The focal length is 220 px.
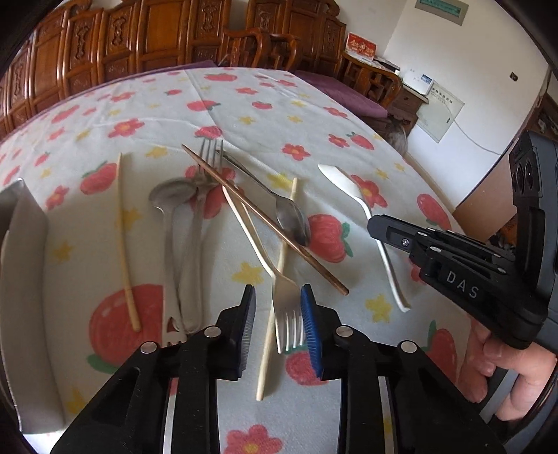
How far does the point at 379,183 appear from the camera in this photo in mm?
258

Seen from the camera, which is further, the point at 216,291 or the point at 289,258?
the point at 289,258

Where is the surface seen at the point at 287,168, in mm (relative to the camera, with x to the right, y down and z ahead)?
(10, -74, 223)

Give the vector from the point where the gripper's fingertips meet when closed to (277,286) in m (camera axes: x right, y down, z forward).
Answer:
(-0.001, -0.002, 0.013)

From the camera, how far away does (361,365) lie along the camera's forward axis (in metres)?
0.06

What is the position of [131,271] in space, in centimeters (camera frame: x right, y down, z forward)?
(-10.4, 2.4, 12.5)

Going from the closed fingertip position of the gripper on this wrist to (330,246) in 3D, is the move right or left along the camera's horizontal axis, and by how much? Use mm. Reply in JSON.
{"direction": "right", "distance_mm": 44}

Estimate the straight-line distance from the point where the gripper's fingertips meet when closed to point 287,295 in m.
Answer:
0.01

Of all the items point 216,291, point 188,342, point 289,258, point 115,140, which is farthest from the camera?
point 115,140

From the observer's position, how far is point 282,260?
15.8 centimetres

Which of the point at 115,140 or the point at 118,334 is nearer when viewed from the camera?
the point at 118,334

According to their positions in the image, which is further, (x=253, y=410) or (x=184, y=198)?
(x=184, y=198)

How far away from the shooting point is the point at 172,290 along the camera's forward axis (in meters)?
0.13

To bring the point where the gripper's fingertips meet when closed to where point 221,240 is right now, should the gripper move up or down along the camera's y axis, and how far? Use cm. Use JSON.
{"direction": "up", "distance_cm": 3.3}

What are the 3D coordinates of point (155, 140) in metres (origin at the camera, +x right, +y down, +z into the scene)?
(-0.148, -0.115, 0.207)

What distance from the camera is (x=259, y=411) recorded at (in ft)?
0.32

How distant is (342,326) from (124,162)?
0.25m

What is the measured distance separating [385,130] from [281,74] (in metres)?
0.82

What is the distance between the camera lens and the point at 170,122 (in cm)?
23.4

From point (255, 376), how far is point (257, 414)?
2.5 centimetres

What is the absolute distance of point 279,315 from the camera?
0.433ft

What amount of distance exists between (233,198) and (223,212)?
1.6 centimetres

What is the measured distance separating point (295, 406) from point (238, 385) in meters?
0.04

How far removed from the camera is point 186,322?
0.12 metres

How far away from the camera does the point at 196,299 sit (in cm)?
12.8

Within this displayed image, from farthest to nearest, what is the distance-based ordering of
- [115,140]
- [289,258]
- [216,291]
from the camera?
1. [115,140]
2. [289,258]
3. [216,291]

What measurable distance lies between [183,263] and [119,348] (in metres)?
0.08
